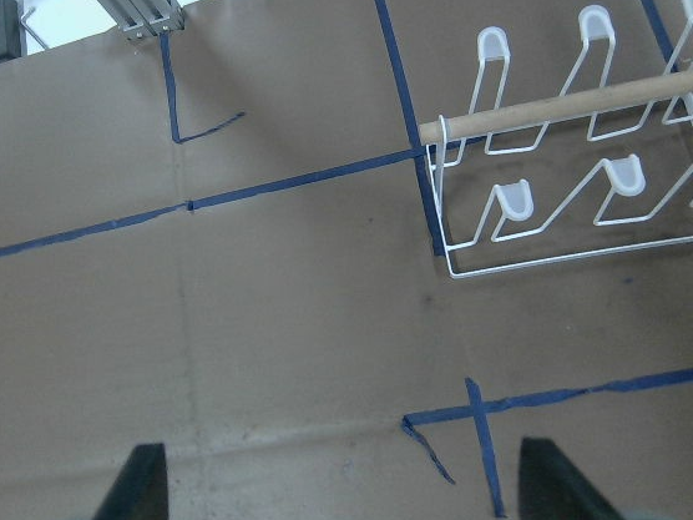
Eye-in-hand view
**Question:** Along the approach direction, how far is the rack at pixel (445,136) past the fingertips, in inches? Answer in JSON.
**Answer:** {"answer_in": 8.6}

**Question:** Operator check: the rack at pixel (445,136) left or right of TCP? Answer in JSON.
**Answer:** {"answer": "right"}

